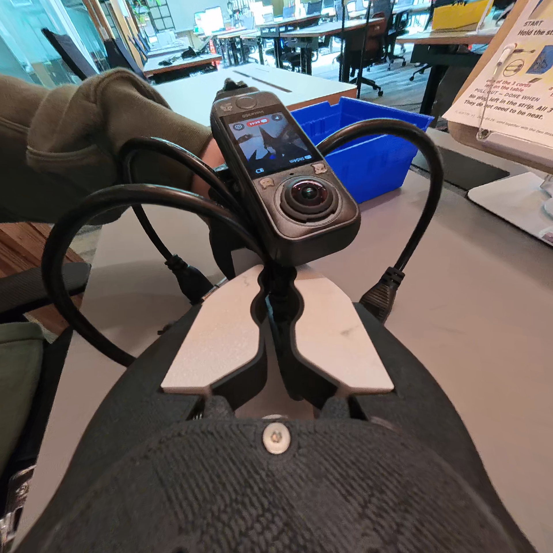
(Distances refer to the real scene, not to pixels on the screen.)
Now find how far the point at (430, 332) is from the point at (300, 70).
Approx. 458.5 centimetres.
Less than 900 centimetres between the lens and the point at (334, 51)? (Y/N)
Y.
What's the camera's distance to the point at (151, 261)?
Approx. 35.5 centimetres.
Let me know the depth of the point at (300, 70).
Approx. 352.4 centimetres.
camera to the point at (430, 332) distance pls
Approx. 22.9 centimetres.
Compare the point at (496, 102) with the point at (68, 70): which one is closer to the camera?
The point at (496, 102).
